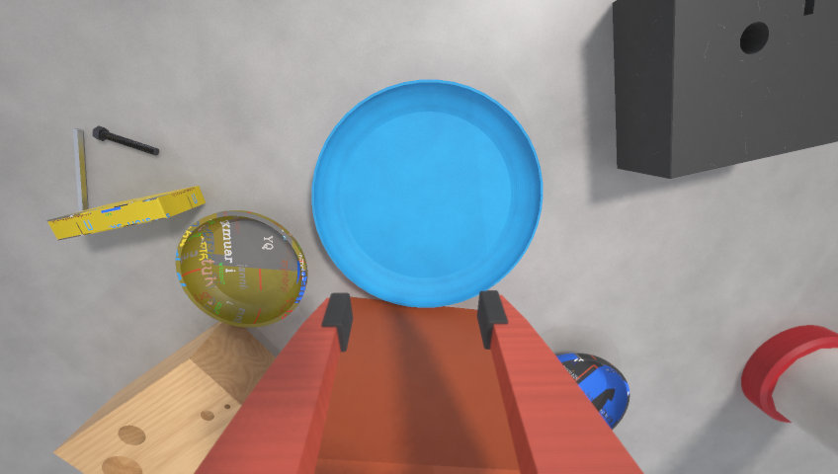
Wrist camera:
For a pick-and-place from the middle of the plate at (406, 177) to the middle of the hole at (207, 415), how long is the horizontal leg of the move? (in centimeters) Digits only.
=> 19.9
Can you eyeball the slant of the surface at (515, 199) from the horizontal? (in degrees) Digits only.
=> 26
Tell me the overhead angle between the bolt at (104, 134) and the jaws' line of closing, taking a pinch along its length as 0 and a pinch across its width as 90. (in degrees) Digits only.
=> 21
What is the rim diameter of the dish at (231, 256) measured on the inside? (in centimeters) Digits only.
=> 8.0
